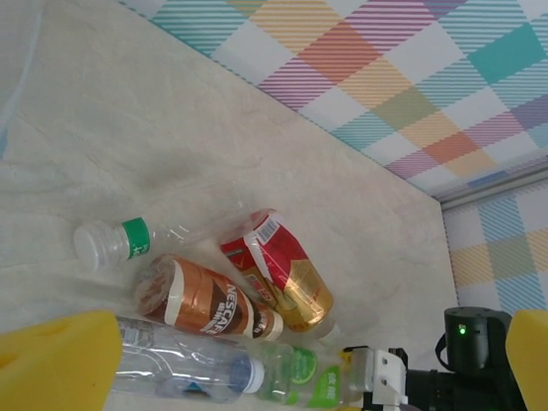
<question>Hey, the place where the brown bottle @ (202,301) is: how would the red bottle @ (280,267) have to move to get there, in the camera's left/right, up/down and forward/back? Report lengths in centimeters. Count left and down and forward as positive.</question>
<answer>[6.3, 1.4, -7.8]</answer>
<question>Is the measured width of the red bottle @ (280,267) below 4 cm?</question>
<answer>nope</answer>
